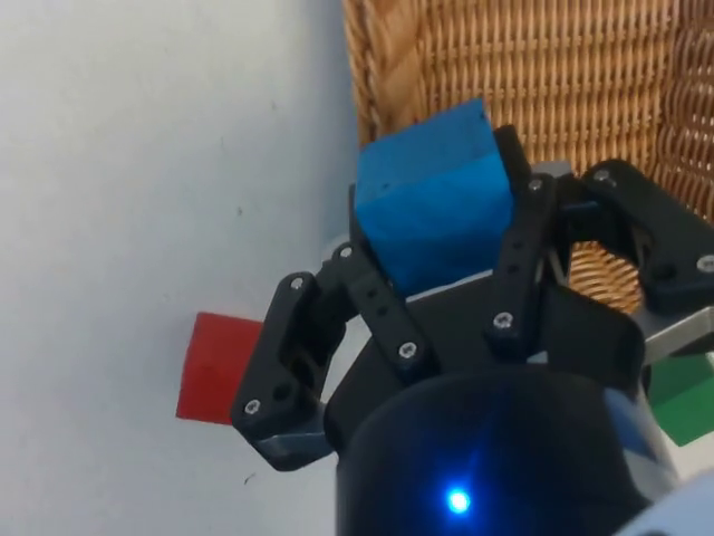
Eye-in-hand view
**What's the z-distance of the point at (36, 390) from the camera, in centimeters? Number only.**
48

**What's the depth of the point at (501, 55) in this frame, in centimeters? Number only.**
34

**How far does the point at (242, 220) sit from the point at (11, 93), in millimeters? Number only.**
137

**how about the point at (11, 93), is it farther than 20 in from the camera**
no

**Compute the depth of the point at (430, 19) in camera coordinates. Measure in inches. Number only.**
13

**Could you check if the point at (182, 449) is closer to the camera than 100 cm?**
yes

